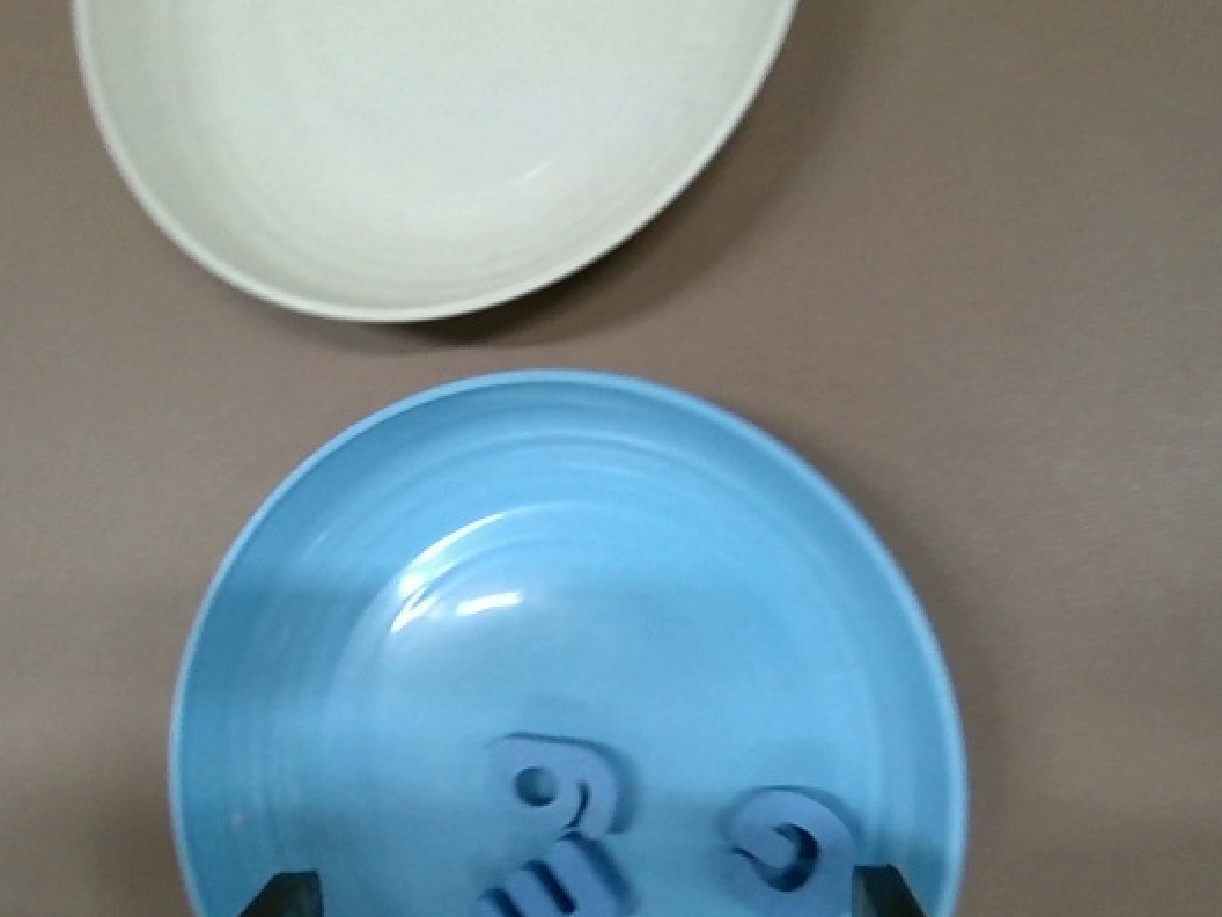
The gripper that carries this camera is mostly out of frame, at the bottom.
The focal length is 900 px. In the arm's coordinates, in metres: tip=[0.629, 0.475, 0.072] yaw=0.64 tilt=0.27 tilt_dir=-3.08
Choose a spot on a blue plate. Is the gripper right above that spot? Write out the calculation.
Blue plate: pixel (558, 552)
Spot straight below the gripper: (663, 794)
Error right in the picture ≈ -0.027 m
Error up in the picture ≈ 0.063 m
Picture right, in the arm's axes = (cos(yaw), sin(yaw)) = (cos(0.64), sin(0.64)) = (0.802, 0.597)
Picture up, in the arm's axes = (-sin(yaw), cos(yaw)) = (-0.597, 0.802)
Move = error right * picture right + error up * picture up = -0.027 * (0.802, 0.597) + 0.063 * (-0.597, 0.802) = (-0.059, 0.034) m
Goal = tip + move = (0.629, 0.475) + (-0.059, 0.034) = (0.570, 0.509) m
Length of the move = sqrt((-0.059)^2 + 0.034^2) = 0.068 m
Lined up (within 0.02 m)? 0.068 >= 0.02, so no
